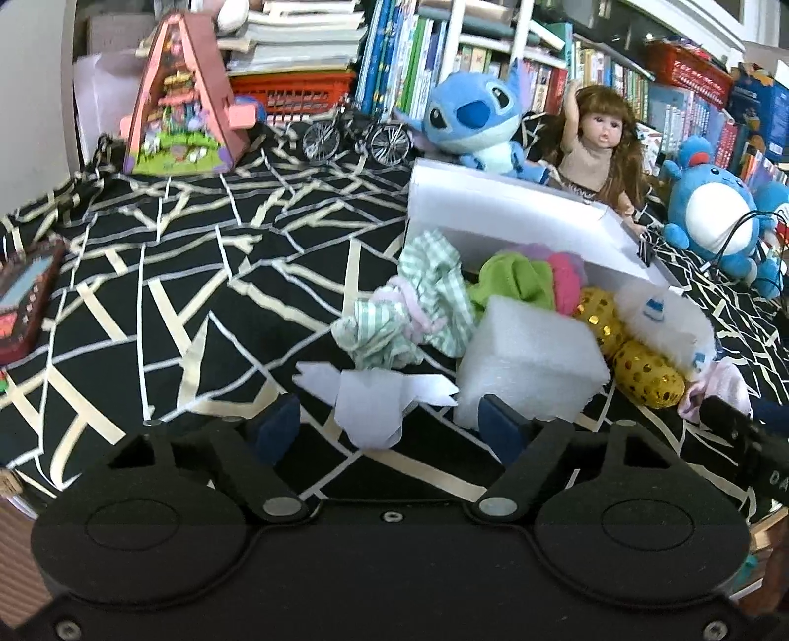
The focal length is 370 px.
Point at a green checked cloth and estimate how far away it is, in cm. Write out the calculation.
Pixel: (423, 303)
Edge pixels: (371, 368), (460, 270)
Size in the image = sqrt((460 - 371)**2 + (368 - 270)**2) = 132 px
Physical size ~ 7.0 cm
Distance = focal length * physical size / size in the image = 370 * 7.0 / 132 = 19.6 cm
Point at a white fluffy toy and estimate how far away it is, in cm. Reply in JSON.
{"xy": [669, 323], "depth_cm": 18.2}
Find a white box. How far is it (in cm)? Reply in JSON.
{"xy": [483, 212], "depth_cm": 42.6}
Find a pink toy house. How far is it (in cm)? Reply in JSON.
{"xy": [187, 123], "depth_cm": 41.0}
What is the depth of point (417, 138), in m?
0.547
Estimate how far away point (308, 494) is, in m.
0.147
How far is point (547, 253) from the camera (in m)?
0.235
